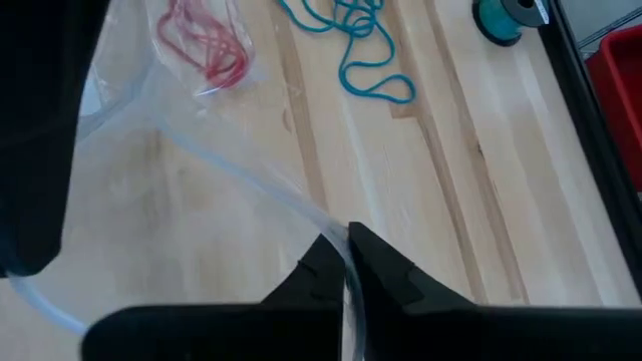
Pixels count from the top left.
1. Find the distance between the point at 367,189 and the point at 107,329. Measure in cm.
23.2 centimetres.
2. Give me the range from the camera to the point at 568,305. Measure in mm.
298 millimetres.
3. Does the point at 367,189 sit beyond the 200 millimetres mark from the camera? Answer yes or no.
Yes.
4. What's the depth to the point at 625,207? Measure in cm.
33.3 centimetres.
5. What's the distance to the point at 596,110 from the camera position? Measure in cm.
35.1 centimetres.
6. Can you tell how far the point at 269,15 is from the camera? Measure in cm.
26.6 centimetres.
